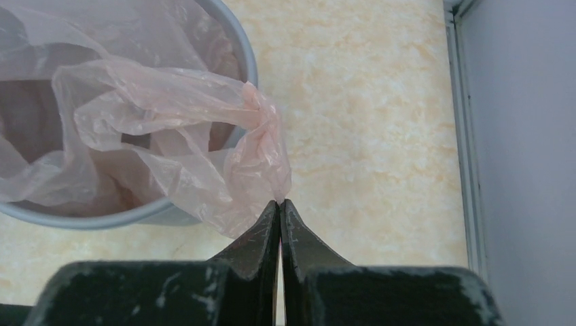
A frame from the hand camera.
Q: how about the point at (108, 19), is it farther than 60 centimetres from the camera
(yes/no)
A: No
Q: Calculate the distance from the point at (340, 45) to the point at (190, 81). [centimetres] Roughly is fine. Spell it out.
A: Forty-eight centimetres
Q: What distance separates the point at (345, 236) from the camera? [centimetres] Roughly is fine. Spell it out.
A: Forty-nine centimetres
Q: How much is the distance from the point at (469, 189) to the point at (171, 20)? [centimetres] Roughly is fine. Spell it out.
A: Fifty-five centimetres
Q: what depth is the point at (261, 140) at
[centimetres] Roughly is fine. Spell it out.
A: Seventeen centimetres
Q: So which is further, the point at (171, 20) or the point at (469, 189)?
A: The point at (469, 189)
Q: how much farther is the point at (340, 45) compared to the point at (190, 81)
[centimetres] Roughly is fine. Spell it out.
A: Forty-one centimetres
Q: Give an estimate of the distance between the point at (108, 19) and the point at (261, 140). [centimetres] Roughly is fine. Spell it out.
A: Twenty centimetres
